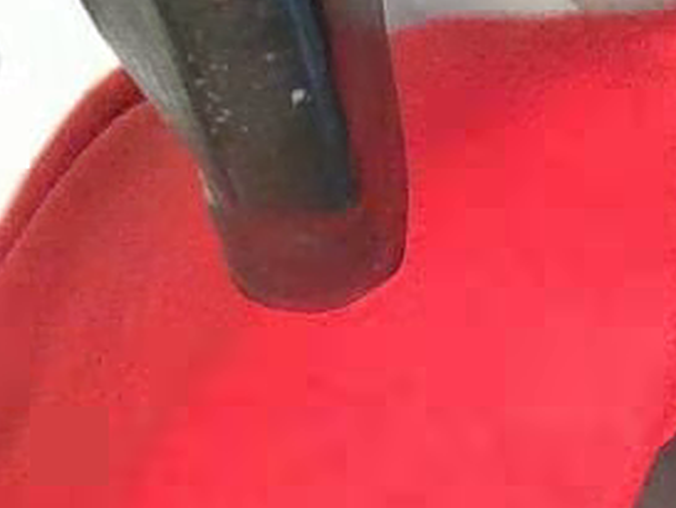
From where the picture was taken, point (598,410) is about 193mm away.
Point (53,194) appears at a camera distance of 291mm.
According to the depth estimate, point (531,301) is 199mm from the camera.
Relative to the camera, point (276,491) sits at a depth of 185mm.
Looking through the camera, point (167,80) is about 66mm away.
